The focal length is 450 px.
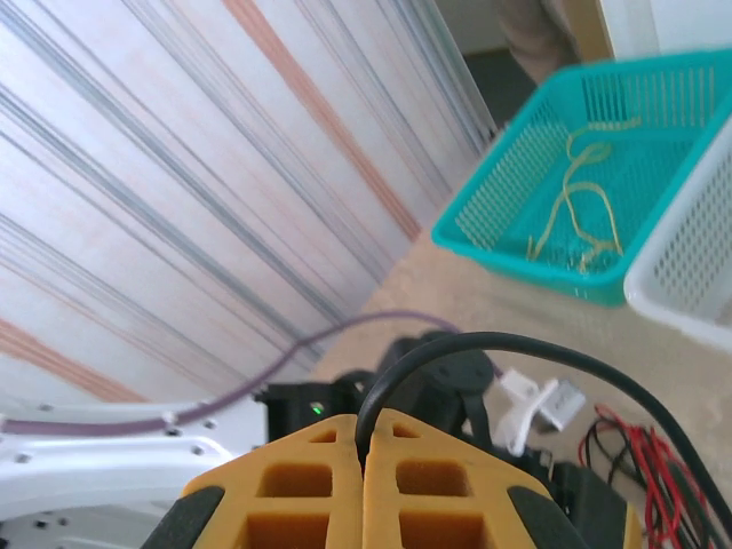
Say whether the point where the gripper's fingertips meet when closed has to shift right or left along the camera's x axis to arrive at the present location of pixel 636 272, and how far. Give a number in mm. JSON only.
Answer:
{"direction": "right", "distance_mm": 248}

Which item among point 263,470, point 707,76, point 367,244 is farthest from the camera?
point 367,244

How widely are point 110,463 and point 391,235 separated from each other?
25.95 inches

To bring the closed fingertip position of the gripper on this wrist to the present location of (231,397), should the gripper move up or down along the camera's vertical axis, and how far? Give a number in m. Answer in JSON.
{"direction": "down", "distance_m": 0.054}

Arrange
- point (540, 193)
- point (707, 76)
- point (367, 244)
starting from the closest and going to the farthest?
point (707, 76) < point (540, 193) < point (367, 244)

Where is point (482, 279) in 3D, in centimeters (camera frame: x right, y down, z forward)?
(17.3, 1.1, 65.7)

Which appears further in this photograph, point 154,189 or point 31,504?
point 154,189

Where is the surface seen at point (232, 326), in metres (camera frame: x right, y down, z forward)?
(-0.210, 0.088, 0.725)

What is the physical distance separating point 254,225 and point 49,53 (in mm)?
325

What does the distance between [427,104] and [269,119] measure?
1.022 feet

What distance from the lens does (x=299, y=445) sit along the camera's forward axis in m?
0.076

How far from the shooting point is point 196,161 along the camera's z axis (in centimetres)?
63.4

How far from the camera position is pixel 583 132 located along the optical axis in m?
0.698

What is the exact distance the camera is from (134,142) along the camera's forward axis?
0.586 meters

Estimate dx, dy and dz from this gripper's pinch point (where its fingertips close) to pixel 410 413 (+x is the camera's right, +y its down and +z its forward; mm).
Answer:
(29, 57, 195)

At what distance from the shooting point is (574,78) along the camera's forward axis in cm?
66.1

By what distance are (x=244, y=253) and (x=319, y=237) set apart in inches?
5.30

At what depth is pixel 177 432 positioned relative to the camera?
0.929 feet

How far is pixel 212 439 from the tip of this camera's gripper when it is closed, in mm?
224

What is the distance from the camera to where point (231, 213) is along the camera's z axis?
2.231 ft

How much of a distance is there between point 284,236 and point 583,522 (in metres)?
0.565

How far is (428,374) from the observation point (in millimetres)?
284

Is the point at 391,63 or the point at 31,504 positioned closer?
the point at 31,504

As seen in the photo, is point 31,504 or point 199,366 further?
point 199,366

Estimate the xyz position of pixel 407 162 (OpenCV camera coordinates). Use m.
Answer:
(0.083, -0.203, 0.841)

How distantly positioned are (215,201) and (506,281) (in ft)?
1.426

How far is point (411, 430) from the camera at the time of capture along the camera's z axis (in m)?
0.083
